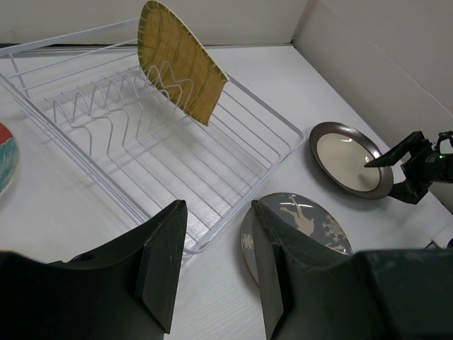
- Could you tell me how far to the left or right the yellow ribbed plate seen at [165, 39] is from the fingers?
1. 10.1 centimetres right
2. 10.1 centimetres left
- 2
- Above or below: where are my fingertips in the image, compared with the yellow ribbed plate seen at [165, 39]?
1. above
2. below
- 2
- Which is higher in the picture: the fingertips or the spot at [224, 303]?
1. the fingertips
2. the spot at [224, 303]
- 1
